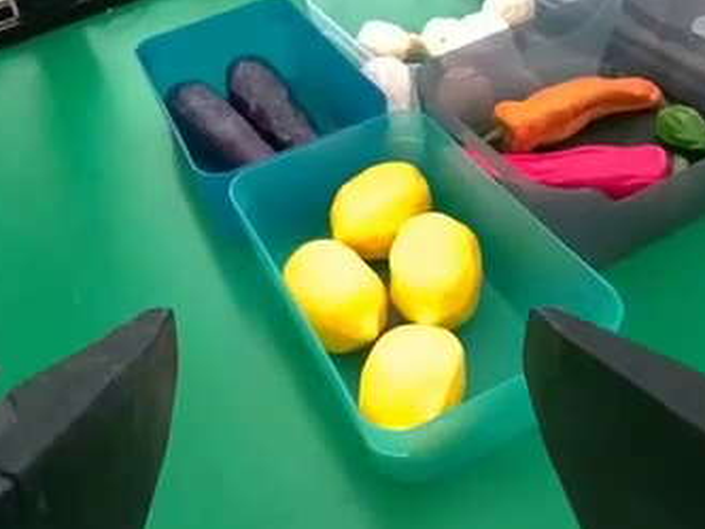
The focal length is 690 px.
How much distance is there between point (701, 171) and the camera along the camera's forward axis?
0.40 metres

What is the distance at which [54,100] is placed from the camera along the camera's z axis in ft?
1.98

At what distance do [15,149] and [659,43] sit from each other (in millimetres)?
506

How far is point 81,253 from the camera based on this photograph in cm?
47.2

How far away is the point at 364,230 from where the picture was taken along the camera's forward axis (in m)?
0.41

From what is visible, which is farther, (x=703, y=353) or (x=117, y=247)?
(x=117, y=247)

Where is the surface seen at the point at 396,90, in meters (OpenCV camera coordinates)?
(0.026, -0.109, 0.432)

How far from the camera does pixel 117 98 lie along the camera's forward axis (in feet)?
1.96

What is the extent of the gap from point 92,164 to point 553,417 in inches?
19.87

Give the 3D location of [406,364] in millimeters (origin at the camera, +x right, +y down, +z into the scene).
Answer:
(25, 47, 339)

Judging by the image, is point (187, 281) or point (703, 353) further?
point (187, 281)

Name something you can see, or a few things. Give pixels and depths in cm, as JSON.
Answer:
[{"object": "bins", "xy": [406, 447], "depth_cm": 30.7}]

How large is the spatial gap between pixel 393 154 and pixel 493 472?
0.20 metres

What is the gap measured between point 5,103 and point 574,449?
0.65 metres

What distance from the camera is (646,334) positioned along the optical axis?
39.5cm

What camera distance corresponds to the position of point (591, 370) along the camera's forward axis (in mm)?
93

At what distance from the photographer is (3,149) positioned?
0.56 metres

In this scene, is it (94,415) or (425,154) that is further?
(425,154)
